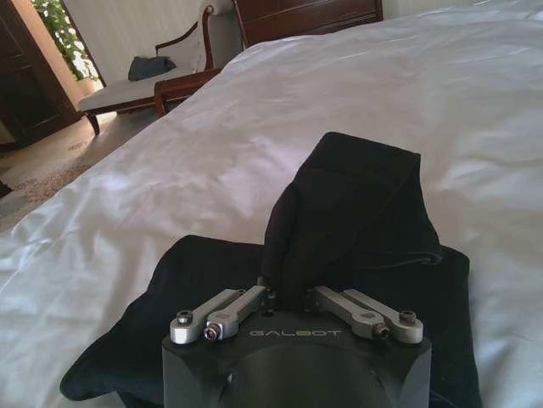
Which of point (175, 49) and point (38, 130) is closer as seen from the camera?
point (175, 49)

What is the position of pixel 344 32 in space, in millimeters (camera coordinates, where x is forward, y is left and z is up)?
(1168, -270, 617)

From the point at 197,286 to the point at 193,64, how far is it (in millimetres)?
3103

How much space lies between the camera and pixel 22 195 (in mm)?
2575

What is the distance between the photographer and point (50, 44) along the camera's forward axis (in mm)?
4237

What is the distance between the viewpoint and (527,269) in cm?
24.4

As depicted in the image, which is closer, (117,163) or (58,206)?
(58,206)

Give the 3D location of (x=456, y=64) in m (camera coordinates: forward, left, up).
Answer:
(0.599, -0.344, 0.260)

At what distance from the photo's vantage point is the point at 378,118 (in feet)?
1.705

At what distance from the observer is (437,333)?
0.690 ft

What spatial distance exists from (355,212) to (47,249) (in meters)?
0.441

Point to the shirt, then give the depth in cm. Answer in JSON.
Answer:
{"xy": [338, 212], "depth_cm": 20.0}

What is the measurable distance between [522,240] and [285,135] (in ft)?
1.201

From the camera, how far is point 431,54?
2.289 feet

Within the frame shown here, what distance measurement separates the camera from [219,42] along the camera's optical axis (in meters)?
2.818

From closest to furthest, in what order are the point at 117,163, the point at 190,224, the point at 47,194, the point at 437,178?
1. the point at 437,178
2. the point at 190,224
3. the point at 117,163
4. the point at 47,194

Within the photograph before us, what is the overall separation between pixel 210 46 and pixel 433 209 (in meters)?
2.804

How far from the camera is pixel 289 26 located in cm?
270.6
